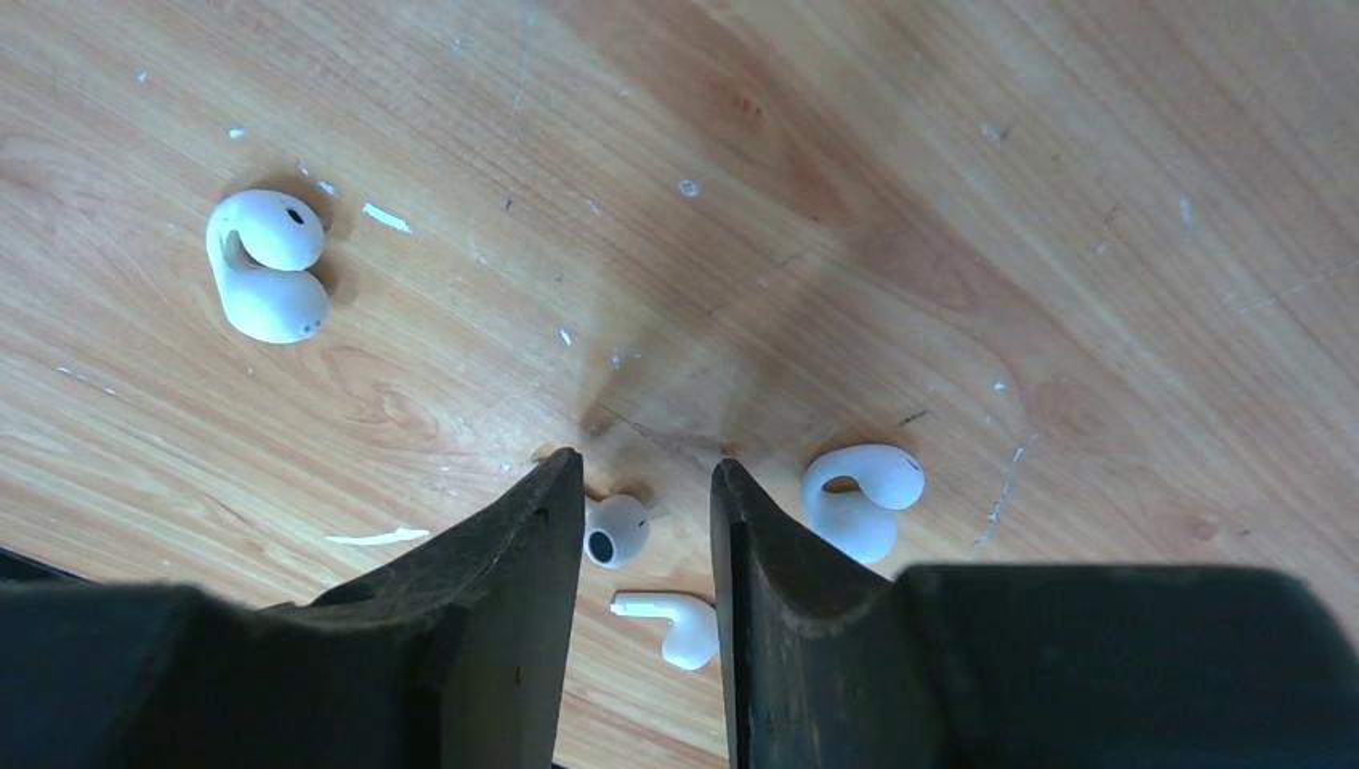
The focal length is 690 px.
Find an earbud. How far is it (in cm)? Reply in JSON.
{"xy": [266, 236], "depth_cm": 11.4}
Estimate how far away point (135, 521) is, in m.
0.205
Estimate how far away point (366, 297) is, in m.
0.134
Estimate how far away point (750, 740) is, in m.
0.086
